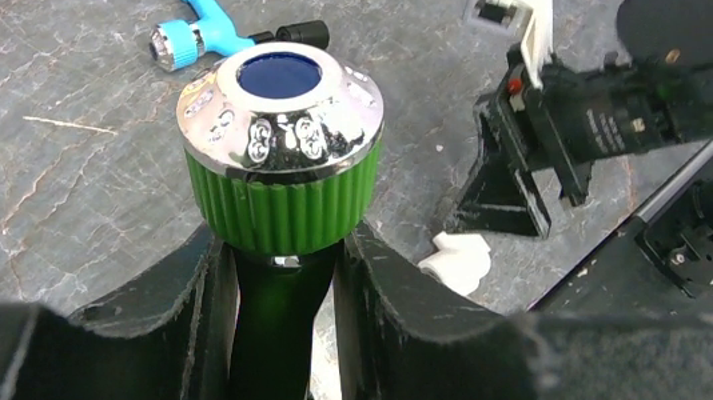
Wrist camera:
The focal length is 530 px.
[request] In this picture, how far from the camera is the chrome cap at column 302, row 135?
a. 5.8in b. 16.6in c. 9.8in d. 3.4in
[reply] d
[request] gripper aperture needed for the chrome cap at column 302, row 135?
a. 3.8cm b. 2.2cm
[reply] a
